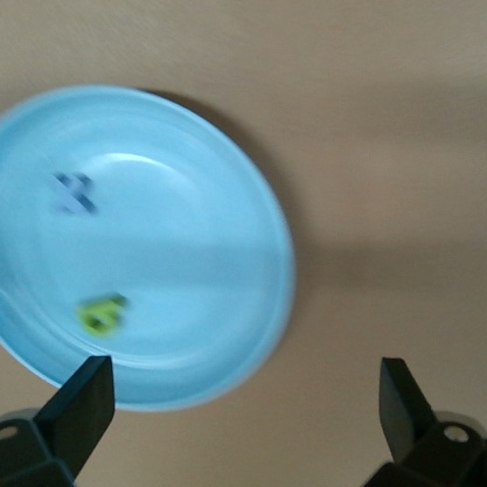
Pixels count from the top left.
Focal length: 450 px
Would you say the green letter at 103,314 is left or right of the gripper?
left
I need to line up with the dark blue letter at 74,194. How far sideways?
left by 10.8 centimetres
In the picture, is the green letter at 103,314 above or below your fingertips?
above
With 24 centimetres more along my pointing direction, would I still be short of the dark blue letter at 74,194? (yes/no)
no
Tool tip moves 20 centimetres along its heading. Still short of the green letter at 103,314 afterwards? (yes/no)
no
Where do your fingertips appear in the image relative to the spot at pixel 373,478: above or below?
above
